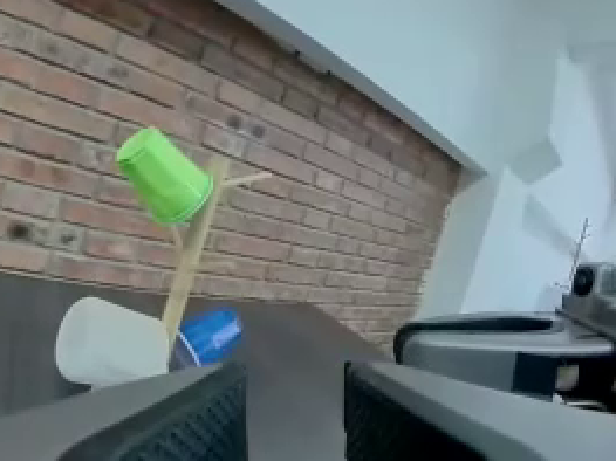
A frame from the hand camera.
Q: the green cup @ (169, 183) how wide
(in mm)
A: 55 millimeters
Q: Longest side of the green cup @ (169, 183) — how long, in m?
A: 0.092 meters
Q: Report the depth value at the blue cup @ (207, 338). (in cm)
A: 40.6 centimeters
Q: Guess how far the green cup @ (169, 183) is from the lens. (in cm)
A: 32.2 centimeters
